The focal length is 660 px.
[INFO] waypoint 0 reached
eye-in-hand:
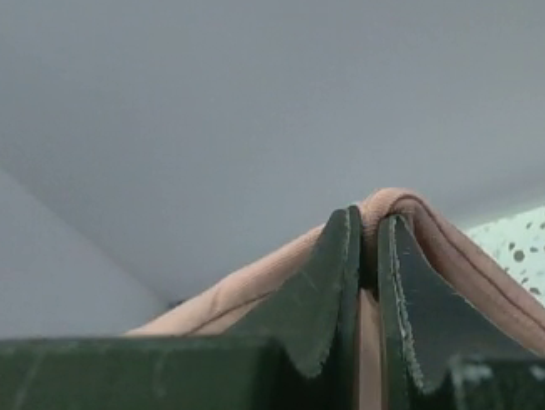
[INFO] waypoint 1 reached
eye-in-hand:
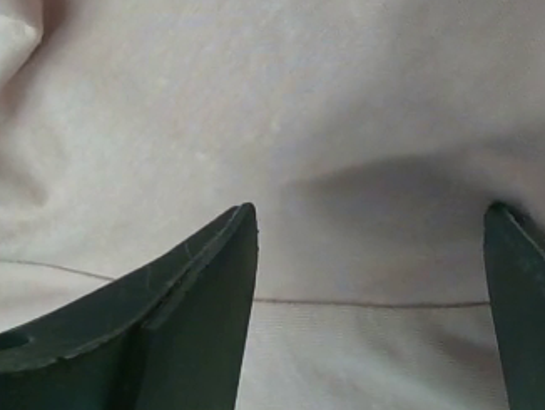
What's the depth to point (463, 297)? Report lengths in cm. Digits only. 15.9
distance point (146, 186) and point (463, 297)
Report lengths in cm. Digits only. 9.2
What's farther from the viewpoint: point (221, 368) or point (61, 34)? point (61, 34)
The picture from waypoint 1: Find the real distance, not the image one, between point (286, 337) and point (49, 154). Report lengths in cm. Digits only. 8.7
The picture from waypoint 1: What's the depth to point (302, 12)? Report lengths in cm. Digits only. 15.1
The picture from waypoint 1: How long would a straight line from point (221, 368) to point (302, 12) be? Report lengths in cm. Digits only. 8.0
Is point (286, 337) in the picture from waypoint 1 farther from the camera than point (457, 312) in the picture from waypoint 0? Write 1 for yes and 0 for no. 1
